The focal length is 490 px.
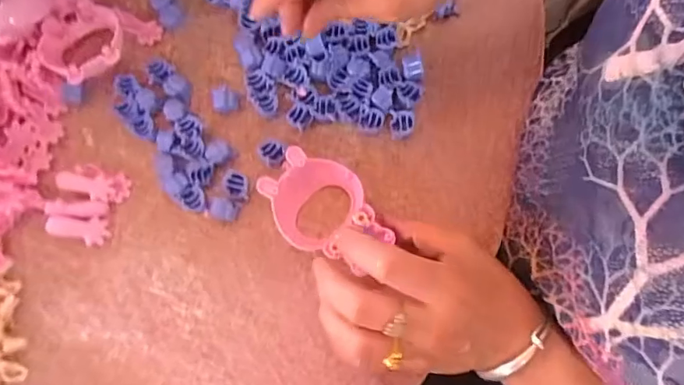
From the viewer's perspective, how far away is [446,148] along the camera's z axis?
1.168 feet

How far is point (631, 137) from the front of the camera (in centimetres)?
21.6

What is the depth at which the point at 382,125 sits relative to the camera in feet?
1.146

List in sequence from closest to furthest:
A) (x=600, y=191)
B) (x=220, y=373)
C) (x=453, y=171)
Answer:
(x=600, y=191)
(x=220, y=373)
(x=453, y=171)

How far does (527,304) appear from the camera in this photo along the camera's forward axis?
0.293 m

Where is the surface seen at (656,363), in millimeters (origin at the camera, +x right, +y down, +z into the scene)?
(131, 71, 203)

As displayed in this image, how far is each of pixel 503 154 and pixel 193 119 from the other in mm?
226

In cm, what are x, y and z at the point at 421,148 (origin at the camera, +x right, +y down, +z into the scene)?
(5.8, -3.2, 35.6)

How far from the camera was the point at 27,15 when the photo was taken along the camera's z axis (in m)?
0.365

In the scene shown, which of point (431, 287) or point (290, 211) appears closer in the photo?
point (431, 287)

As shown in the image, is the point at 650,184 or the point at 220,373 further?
the point at 220,373

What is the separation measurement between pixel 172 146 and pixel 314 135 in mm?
102

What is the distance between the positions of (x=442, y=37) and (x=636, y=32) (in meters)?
0.171

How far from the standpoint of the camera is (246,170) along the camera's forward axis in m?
0.350

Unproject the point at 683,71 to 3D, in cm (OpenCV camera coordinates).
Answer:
(13.6, -4.8, 19.4)

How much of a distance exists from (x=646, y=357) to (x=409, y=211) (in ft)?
0.538

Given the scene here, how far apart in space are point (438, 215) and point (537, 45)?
0.160 meters

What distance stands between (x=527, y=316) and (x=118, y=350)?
0.260 metres

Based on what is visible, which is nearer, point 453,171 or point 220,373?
point 220,373

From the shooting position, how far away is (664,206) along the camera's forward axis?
200 millimetres

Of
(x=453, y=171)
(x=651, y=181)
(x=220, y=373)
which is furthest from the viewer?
(x=453, y=171)

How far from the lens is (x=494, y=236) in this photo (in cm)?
33.2

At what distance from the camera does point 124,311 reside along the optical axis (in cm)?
32.8
